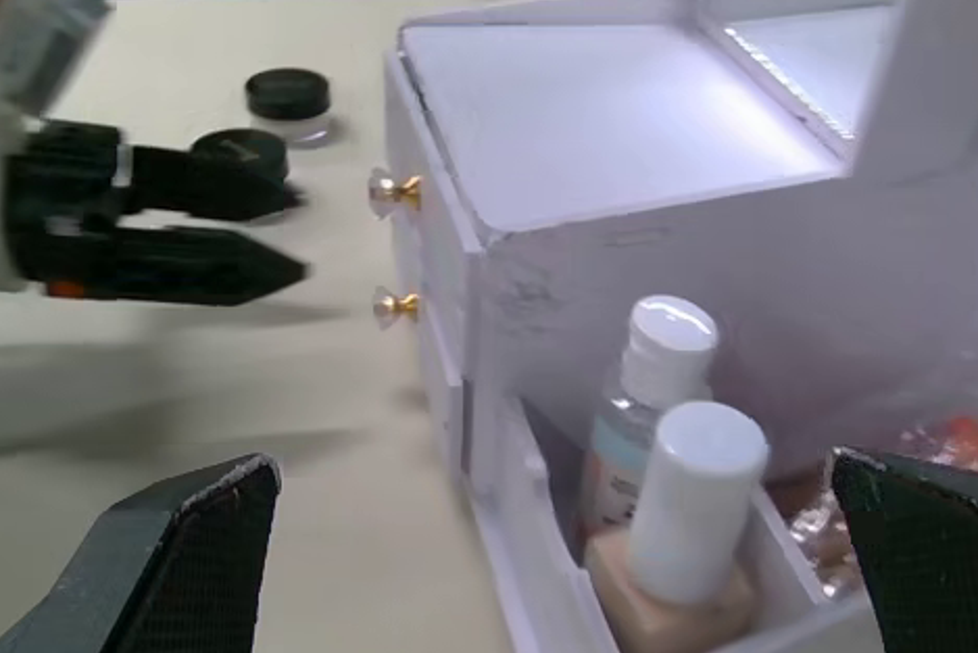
Input: How far should the jaws open to grab the white cap at pixel [707, 457]? A rough figure will do.
Output: 2 cm
Input: What is the maximum extent of the white cap at pixel [707, 457]? A rough figure will do.
Output: 5 cm
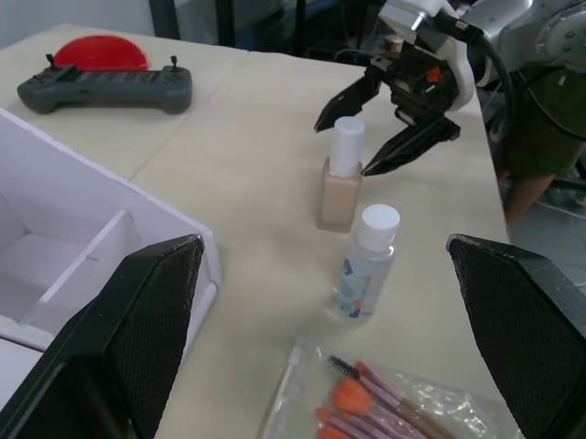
Input: How far should the jaws open to grab the beige bottle? A rough figure will do.
Output: 3 cm
